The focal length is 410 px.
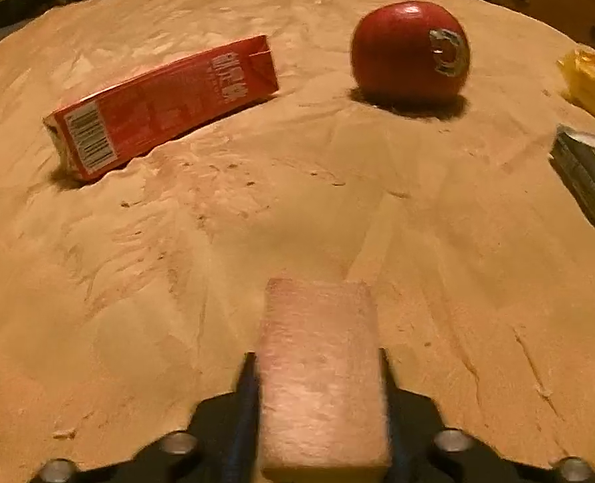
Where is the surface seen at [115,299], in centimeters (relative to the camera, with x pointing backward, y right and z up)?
(-13.6, -6.5, -2.0)

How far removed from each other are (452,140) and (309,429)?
0.18 meters

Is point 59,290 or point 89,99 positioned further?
point 89,99

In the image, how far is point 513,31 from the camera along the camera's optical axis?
1.730 ft

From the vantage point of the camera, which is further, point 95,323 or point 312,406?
point 95,323

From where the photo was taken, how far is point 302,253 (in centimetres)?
15.3

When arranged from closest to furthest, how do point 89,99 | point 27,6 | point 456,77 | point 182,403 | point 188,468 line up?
1. point 188,468
2. point 182,403
3. point 89,99
4. point 456,77
5. point 27,6

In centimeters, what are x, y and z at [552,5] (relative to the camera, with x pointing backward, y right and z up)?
(-111.7, 92.1, 89.6)

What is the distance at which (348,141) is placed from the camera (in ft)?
0.69

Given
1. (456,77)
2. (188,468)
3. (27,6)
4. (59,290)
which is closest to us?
(188,468)

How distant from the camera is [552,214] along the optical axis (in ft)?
0.57

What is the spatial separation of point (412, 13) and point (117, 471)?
25.1cm

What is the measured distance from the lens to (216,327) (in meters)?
0.13

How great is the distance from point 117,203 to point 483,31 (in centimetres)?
55.2

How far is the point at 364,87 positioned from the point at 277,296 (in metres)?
0.18

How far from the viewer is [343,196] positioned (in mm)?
178

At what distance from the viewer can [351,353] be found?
98 mm

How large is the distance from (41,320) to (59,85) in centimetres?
31.4

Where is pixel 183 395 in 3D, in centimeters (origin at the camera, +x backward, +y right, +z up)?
(-11.1, -3.4, -4.4)

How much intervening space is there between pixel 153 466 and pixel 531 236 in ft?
0.56

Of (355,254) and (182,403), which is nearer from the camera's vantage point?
(182,403)

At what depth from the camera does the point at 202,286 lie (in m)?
0.14

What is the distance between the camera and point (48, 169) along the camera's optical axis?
0.21 meters
